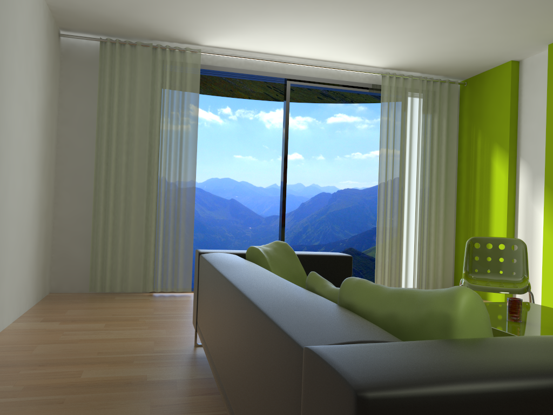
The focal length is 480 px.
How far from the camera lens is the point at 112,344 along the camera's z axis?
3063mm

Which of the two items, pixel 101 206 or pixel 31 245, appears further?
pixel 101 206

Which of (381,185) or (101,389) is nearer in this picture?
(101,389)

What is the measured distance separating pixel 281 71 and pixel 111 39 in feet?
6.03

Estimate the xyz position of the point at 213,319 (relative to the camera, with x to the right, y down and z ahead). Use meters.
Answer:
(-0.29, 0.51, 2.17)

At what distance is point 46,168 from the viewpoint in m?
4.43

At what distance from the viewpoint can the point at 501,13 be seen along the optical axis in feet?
13.3

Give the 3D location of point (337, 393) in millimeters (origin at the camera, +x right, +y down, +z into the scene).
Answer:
(92, 278, 718)

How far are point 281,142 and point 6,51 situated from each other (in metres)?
8.88

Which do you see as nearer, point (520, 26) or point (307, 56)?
point (520, 26)

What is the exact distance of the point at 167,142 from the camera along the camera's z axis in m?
5.03

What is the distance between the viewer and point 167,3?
4.08 meters

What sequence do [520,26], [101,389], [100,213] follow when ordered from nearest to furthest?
[101,389] → [520,26] → [100,213]

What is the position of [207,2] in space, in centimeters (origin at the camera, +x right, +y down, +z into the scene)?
(-59, -173, 405)

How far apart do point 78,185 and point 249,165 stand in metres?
6.95

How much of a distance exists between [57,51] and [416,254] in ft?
14.7

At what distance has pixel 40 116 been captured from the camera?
414 centimetres

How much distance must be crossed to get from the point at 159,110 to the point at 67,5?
126cm

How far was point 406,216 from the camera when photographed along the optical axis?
223 inches

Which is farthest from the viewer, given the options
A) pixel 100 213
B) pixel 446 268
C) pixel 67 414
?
pixel 446 268

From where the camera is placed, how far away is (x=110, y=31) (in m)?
4.78

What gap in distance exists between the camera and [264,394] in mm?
1178

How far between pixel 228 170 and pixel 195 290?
8693mm
